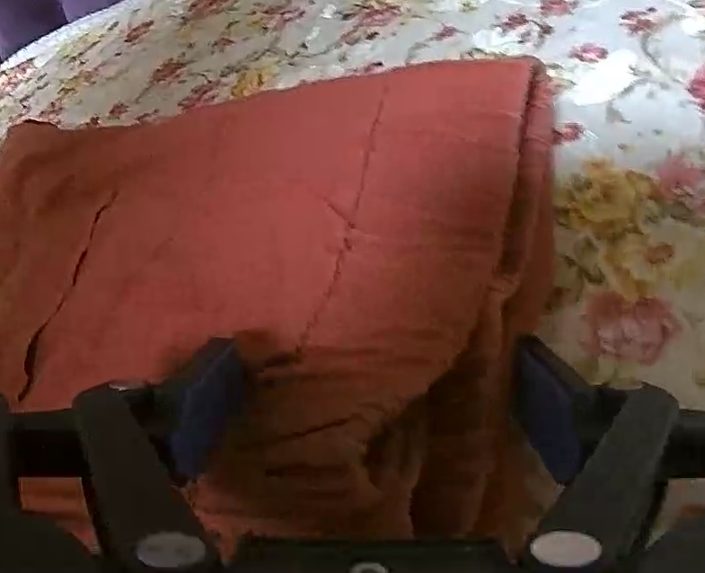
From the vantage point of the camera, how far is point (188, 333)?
6.26 inches

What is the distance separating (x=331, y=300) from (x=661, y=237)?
8.4cm

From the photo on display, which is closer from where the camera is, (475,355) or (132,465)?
(132,465)

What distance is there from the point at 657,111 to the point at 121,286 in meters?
0.165

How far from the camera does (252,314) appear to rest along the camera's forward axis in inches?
6.07

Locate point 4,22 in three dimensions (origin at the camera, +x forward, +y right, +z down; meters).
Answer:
(0.561, -0.349, -0.250)

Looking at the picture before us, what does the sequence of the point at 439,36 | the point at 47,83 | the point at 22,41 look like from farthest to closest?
the point at 22,41
the point at 47,83
the point at 439,36

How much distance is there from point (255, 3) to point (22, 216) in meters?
0.219

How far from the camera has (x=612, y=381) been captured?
0.138m

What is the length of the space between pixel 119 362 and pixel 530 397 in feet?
0.336

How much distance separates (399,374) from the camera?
13.2cm

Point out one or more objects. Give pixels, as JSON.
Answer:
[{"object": "rust pants", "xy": [276, 222]}]

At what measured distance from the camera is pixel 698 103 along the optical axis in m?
0.175

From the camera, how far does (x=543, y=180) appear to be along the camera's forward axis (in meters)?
0.157

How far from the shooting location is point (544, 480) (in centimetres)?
11.9

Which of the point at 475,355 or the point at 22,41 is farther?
the point at 22,41

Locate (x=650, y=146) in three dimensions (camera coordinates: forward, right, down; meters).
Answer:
(0.174, 0.085, -0.038)

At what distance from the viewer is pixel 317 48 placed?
29.6 cm
